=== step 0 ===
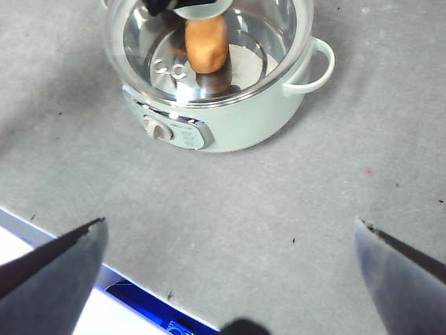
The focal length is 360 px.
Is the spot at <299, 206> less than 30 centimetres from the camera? No.
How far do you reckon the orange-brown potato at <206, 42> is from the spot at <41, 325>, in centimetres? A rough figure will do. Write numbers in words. Thirty-eight centimetres.
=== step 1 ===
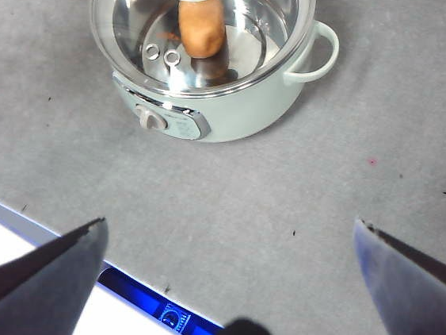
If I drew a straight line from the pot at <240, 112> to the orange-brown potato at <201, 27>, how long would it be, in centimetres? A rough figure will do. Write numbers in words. Eleven centimetres.
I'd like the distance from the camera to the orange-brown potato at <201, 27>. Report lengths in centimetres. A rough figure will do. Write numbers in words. Thirty-nine centimetres.
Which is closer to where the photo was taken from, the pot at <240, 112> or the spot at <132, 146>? The pot at <240, 112>.
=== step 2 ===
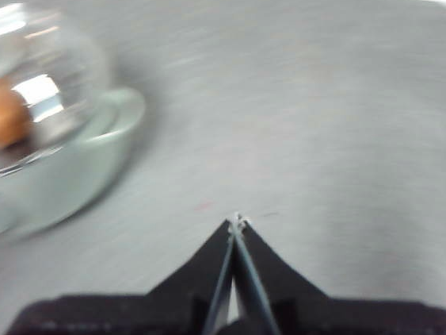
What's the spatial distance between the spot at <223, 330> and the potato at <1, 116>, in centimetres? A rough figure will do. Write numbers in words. Thirty-nine centimetres.
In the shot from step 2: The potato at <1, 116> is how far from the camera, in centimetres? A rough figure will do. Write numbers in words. Thirty-nine centimetres.
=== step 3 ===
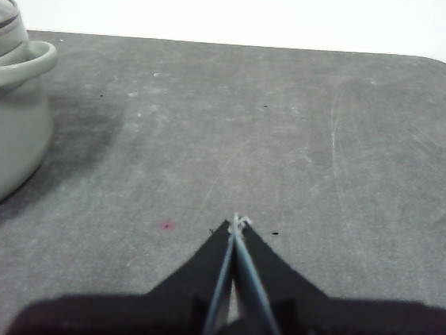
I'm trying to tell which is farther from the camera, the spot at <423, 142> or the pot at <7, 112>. The spot at <423, 142>.
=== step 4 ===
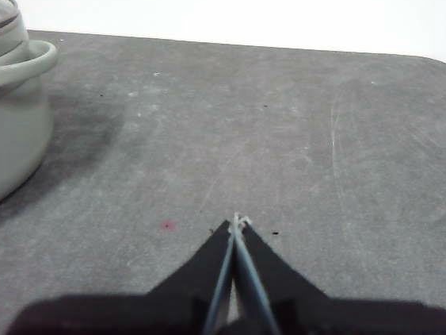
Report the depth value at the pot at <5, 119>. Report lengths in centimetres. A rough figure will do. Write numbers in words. Twenty-seven centimetres.
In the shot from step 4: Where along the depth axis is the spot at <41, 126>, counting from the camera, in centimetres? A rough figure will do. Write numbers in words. Thirty-two centimetres.
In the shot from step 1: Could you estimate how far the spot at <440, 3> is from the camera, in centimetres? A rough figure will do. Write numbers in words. Forty-nine centimetres.
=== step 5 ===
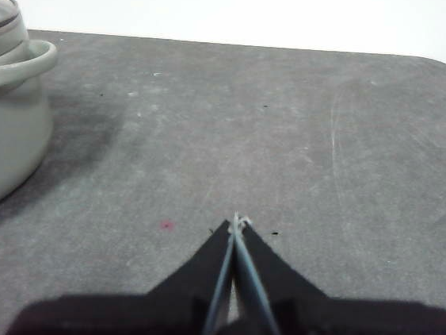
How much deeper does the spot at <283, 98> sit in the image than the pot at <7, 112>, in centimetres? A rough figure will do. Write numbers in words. Twenty-five centimetres.
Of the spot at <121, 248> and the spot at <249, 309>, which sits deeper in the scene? The spot at <121, 248>.
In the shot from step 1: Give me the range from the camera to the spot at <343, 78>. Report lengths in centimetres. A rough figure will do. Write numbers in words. Forty-eight centimetres.
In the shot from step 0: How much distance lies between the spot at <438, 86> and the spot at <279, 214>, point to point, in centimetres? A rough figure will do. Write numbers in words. Twenty-nine centimetres.
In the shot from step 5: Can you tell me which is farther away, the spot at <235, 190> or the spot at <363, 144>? The spot at <363, 144>.
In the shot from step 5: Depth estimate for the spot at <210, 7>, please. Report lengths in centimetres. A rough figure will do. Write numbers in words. Sixty-eight centimetres.
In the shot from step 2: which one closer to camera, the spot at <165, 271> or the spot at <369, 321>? The spot at <369, 321>.
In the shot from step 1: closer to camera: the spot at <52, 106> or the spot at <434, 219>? The spot at <434, 219>.
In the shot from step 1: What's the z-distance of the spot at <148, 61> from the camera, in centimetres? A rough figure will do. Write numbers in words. Forty-six centimetres.
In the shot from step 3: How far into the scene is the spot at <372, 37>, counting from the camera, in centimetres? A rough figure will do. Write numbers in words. Sixty-eight centimetres.
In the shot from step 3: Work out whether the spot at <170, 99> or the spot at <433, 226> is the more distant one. The spot at <170, 99>.
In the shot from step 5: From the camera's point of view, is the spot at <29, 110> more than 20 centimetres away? Yes.
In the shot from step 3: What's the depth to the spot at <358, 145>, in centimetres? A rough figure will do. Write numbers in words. Forty-one centimetres.
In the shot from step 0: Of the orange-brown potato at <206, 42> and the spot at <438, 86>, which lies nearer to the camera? The orange-brown potato at <206, 42>.
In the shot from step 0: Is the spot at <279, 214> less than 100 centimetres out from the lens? Yes.
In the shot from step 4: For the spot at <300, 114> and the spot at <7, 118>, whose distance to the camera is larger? The spot at <300, 114>.
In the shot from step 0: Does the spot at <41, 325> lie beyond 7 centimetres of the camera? Yes.
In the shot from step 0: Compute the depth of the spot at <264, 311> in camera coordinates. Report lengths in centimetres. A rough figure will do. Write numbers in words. Forty-two centimetres.
